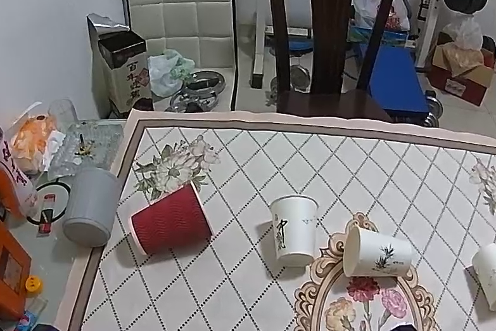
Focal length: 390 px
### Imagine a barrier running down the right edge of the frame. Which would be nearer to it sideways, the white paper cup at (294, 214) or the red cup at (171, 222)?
the white paper cup

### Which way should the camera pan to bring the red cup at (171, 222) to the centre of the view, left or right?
left

